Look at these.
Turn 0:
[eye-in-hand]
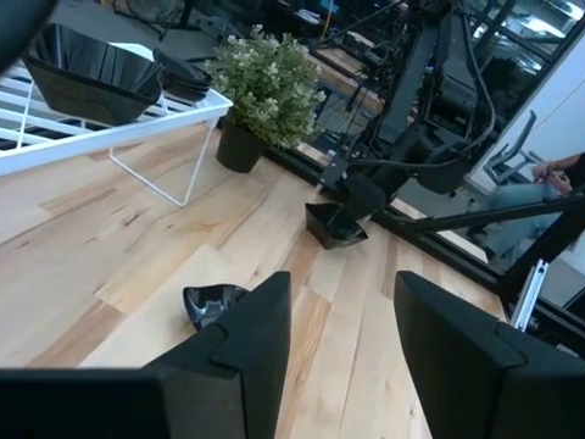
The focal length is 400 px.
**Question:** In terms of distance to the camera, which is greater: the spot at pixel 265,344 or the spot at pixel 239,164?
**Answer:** The spot at pixel 239,164

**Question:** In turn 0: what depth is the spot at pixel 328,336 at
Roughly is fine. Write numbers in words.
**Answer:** Eighteen inches

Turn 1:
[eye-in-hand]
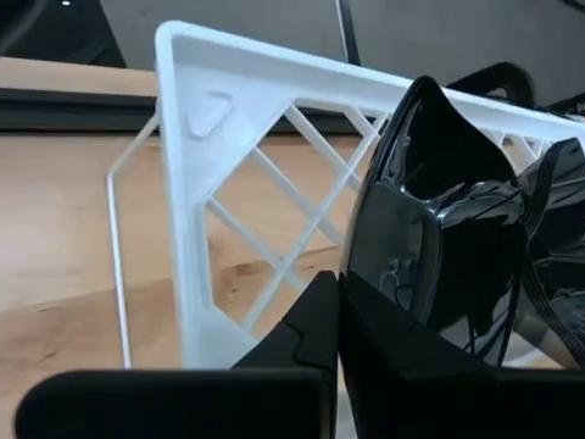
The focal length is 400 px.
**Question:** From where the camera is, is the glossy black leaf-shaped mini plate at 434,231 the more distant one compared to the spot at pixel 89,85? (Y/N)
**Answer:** N

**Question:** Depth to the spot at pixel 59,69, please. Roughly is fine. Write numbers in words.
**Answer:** Nine inches

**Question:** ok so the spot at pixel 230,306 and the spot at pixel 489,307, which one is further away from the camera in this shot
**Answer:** The spot at pixel 230,306

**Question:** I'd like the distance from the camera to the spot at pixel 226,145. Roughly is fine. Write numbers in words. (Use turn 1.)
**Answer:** Five inches

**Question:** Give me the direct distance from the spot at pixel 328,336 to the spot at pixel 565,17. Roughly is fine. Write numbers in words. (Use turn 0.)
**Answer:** One hundred seventy-one inches

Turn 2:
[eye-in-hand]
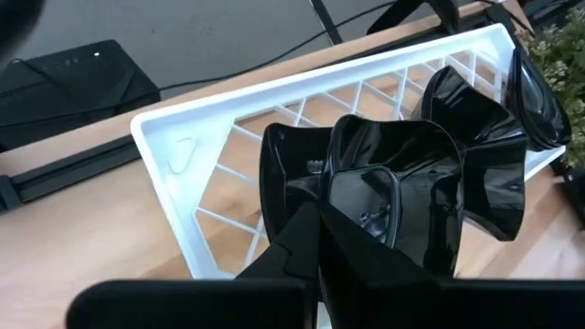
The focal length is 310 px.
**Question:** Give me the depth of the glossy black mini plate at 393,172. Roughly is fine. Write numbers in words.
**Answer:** Five inches

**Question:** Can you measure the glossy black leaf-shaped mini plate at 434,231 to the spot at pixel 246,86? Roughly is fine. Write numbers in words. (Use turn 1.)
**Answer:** Three inches

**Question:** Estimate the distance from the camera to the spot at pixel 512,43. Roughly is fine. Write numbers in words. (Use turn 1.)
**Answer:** Ninety-four inches

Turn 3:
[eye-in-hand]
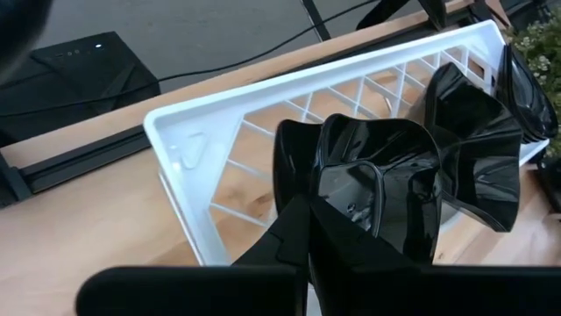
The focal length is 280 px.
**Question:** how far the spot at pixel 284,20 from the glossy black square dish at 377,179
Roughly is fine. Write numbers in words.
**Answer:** Fifty-nine inches

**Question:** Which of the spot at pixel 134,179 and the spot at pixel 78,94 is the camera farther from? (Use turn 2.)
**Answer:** The spot at pixel 78,94

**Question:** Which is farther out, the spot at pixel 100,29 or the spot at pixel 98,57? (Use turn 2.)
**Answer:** The spot at pixel 100,29

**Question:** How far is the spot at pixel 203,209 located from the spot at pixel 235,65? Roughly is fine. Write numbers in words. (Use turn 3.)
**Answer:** Forty-nine inches

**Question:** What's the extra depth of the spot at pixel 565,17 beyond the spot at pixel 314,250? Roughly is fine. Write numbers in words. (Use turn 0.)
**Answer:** One hundred fourteen inches

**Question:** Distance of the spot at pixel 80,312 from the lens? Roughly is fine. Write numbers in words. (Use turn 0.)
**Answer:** Fourteen inches

